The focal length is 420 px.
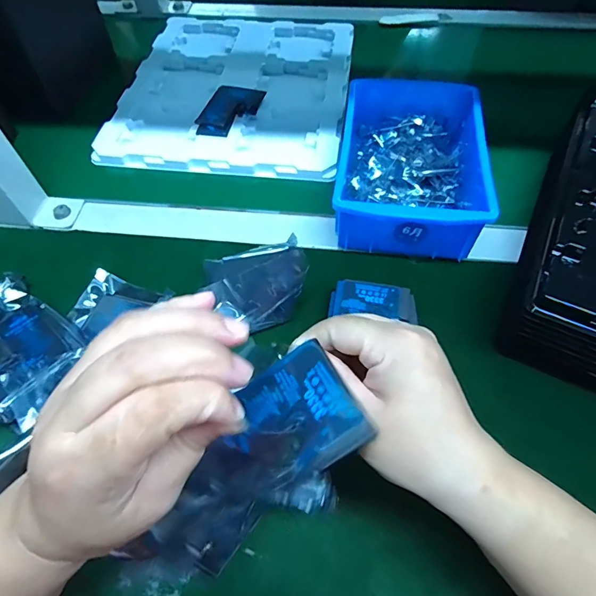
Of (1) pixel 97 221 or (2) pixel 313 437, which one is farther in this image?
(1) pixel 97 221

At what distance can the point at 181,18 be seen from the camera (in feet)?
2.114

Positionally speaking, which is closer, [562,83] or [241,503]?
[241,503]

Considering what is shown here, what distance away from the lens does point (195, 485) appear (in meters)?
0.287

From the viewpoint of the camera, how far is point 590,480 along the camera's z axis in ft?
0.986

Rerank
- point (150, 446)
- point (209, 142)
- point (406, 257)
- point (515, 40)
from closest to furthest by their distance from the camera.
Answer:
point (150, 446) → point (406, 257) → point (209, 142) → point (515, 40)

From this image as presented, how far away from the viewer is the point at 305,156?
48.1 centimetres

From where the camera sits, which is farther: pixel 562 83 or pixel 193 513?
pixel 562 83

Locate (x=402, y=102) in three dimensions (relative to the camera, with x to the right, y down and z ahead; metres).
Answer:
(0.113, -0.211, 0.457)

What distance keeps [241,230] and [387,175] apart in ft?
0.494

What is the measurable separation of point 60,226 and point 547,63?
686 mm

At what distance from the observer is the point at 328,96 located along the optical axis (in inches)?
20.59

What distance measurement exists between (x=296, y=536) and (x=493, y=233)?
31.9cm

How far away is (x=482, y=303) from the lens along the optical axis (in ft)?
1.230

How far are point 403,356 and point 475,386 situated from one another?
0.511 feet

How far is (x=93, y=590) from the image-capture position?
26.2cm

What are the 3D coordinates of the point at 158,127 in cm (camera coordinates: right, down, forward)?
(-17.0, -20.7, 51.4)

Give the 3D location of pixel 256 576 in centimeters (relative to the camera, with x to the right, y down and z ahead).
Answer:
(-2.6, 17.3, 26.3)

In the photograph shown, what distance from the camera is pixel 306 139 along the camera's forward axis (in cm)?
48.7

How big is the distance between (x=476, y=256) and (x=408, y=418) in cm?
25.0

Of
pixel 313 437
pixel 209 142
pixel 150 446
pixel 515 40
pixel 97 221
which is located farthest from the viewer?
pixel 515 40

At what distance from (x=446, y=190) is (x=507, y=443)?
0.235 metres

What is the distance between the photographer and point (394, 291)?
352 millimetres
